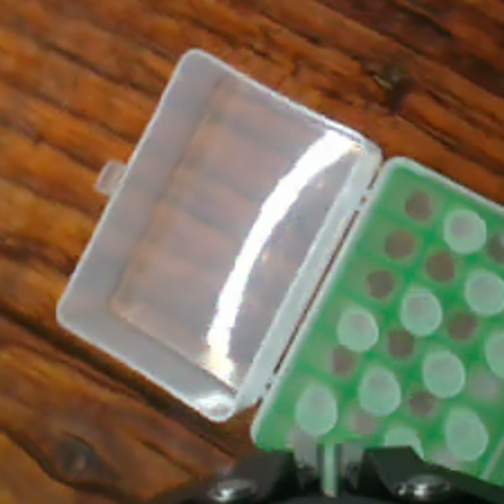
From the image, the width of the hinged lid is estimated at 9.4 cm.
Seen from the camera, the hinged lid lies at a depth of 49.7 cm.
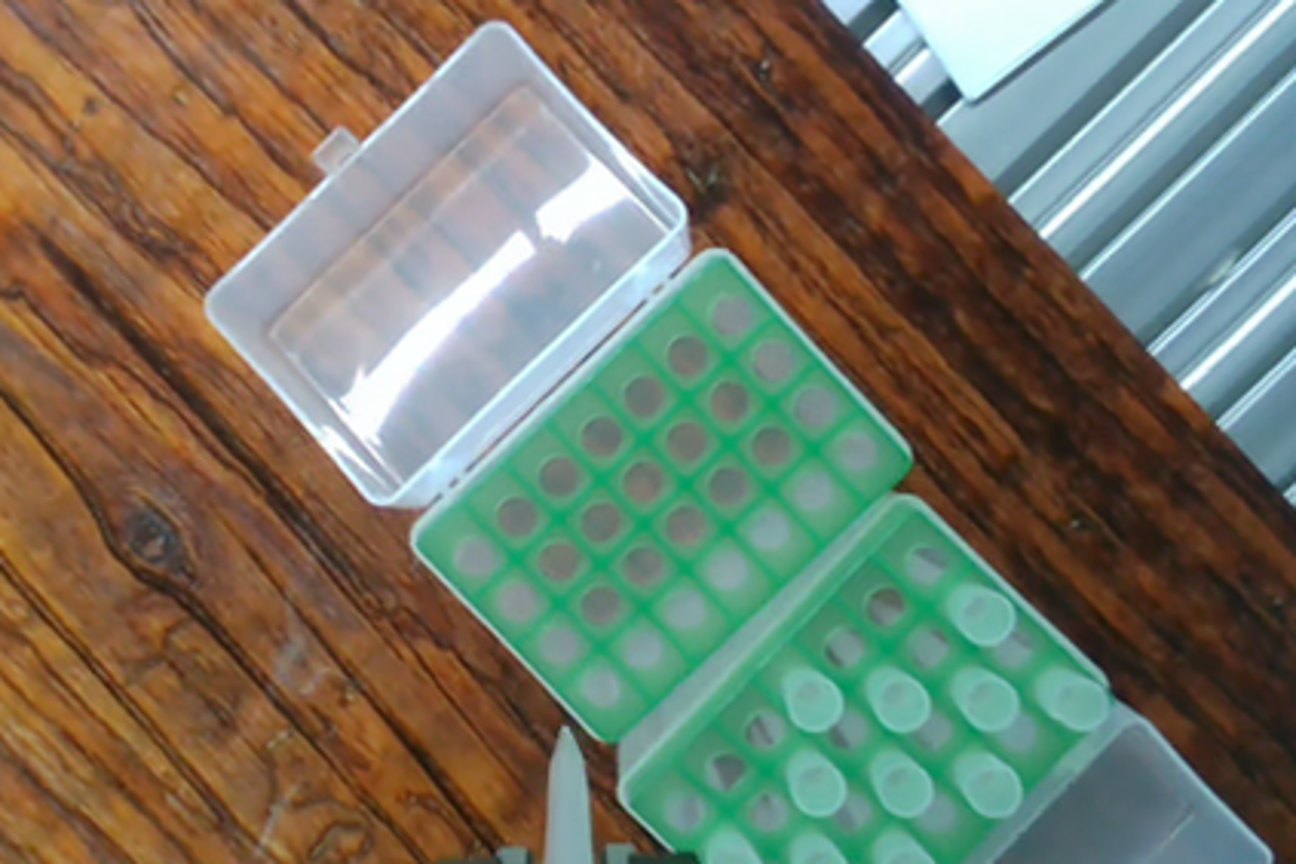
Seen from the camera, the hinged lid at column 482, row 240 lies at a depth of 50.4 cm.
